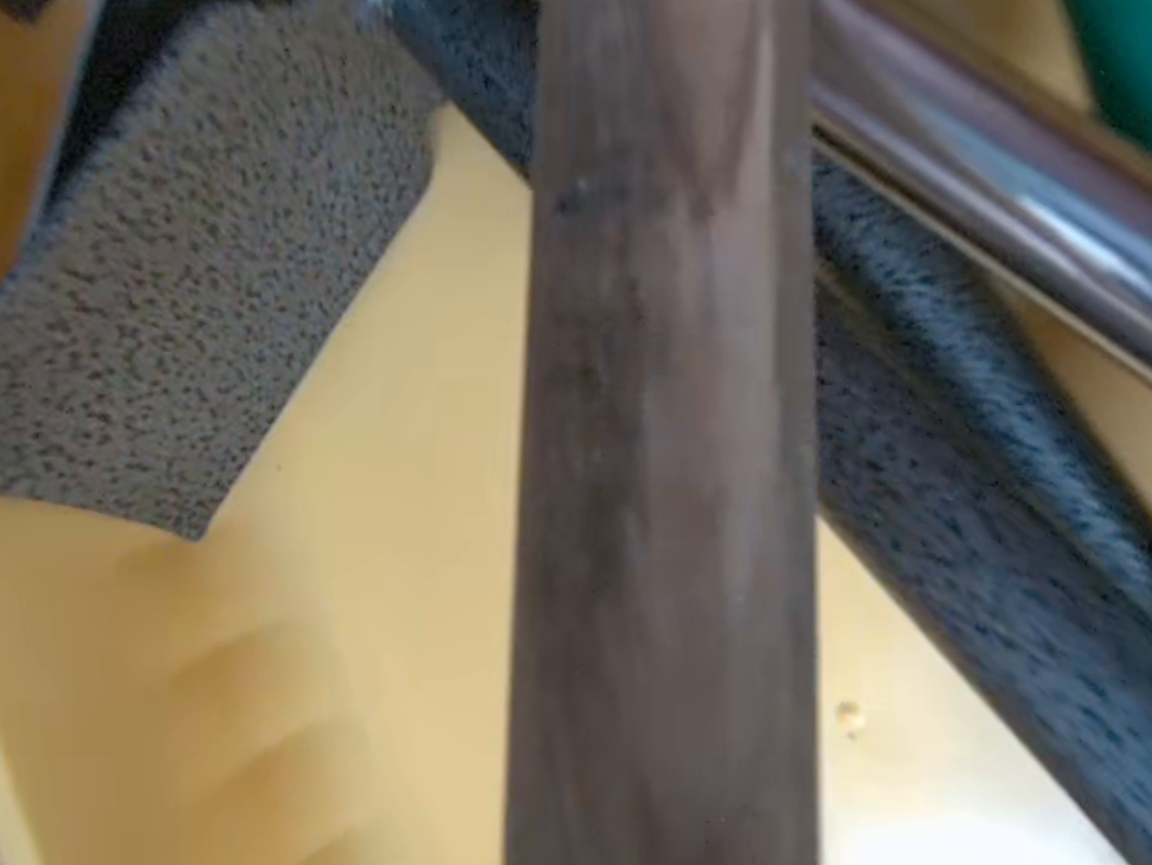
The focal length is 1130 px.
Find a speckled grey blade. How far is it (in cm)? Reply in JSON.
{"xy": [199, 256], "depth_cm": 19.0}
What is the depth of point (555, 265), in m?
0.094
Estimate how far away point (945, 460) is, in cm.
14.7
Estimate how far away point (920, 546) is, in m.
0.147
